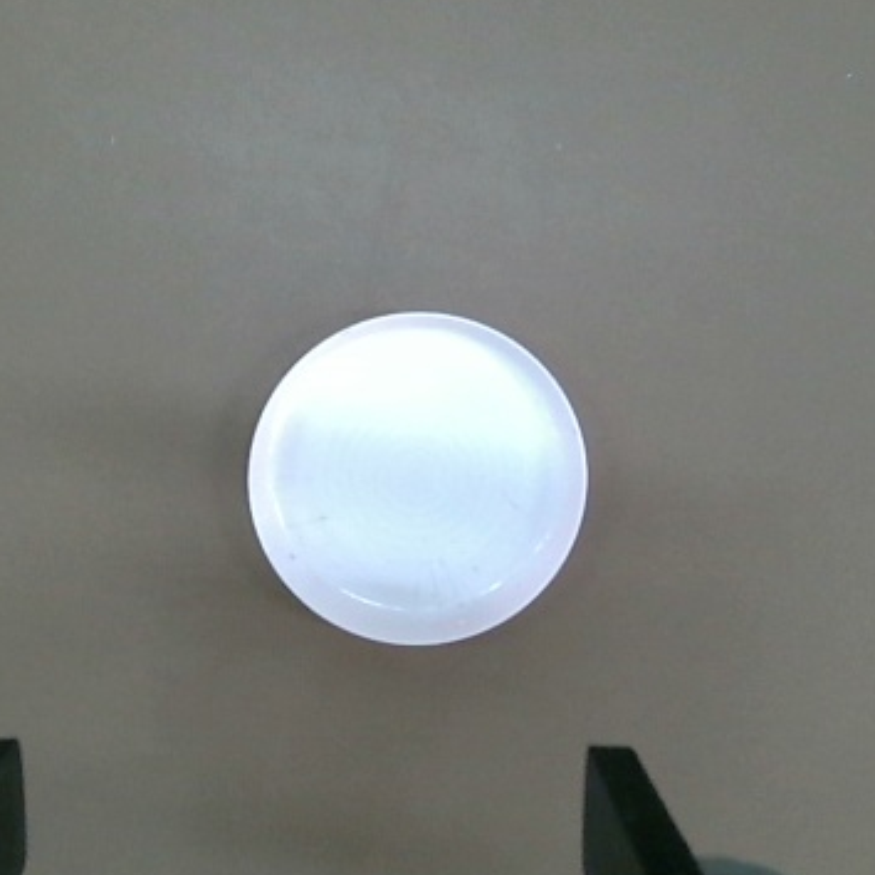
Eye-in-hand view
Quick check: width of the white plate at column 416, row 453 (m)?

0.185

